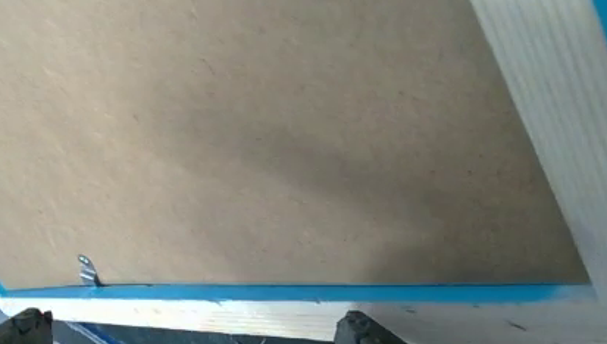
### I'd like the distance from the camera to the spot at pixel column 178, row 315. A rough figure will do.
I'd estimate 9 in.

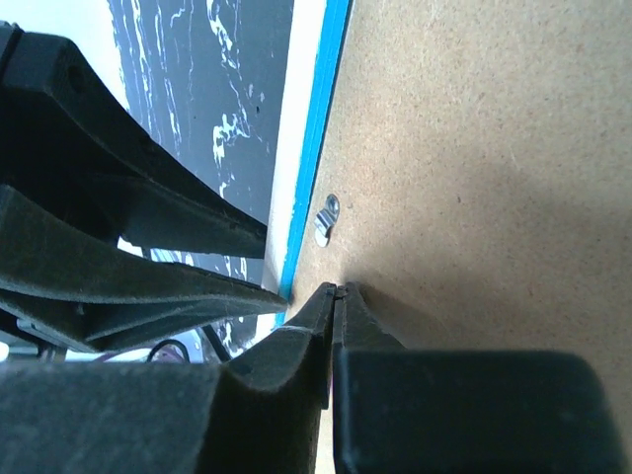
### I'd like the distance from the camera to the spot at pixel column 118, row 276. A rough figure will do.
I'd estimate 5 in.

